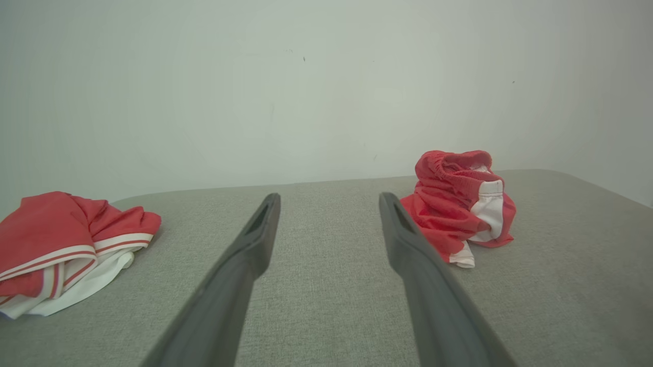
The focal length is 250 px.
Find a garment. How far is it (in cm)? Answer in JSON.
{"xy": [459, 207], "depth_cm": 29.2}
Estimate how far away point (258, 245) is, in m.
0.08
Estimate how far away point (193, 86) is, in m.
0.57
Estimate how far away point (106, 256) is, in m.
0.28
